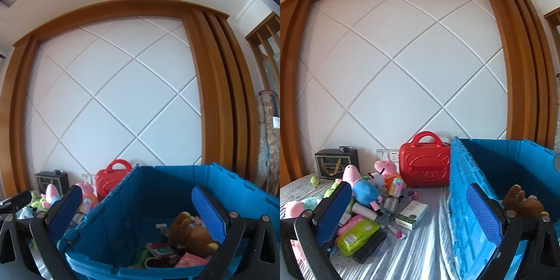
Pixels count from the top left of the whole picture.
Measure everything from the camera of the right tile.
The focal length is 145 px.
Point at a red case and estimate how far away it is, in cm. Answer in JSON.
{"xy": [424, 169], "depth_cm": 73.3}
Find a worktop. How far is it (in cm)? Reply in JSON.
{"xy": [413, 261], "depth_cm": 33.2}
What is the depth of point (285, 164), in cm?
80.1
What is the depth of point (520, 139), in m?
0.730
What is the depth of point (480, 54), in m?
0.728
